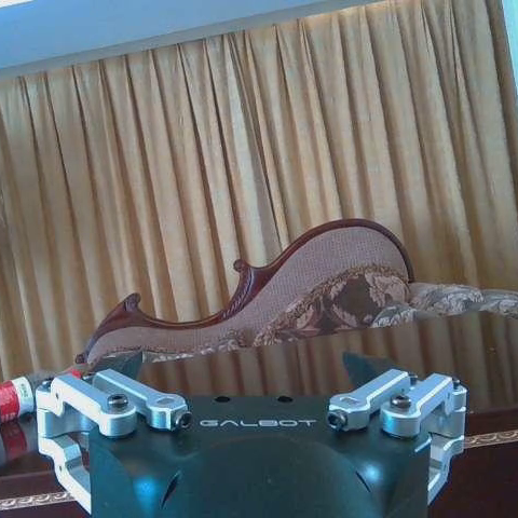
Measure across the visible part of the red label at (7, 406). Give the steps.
Actual span ≈ 6.2 cm
Edges: (3, 383), (10, 420)
Span in pixels = √((10 - 3)² + (420 - 383)²) = 38 px
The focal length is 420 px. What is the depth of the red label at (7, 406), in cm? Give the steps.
Depth = focal length × actual span / span in pixels = 420 × 6.2 / 38 = 68.5 cm
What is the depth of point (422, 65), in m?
2.522
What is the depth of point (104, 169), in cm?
263.6
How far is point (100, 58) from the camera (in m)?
2.617
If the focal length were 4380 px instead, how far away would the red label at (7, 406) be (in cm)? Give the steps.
Depth = focal length × actual span / span in pixels = 4380 × 6.2 / 38 = 714.6 cm
